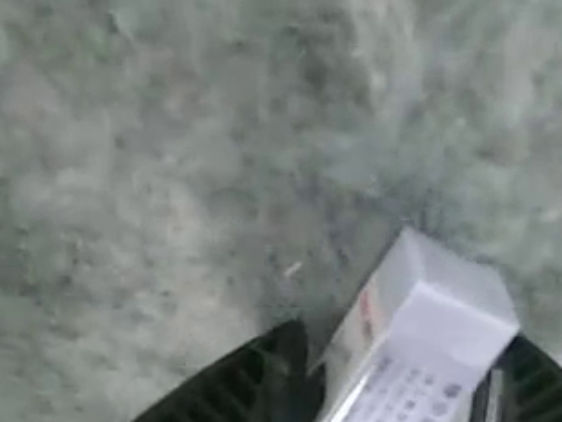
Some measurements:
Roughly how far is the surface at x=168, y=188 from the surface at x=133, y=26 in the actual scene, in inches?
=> 0.8in
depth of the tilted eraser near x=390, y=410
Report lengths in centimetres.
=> 10.8cm
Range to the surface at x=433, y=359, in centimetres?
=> 10.0cm
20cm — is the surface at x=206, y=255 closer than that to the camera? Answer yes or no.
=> Yes
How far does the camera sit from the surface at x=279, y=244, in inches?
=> 4.4in
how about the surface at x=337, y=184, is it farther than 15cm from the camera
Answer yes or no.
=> No
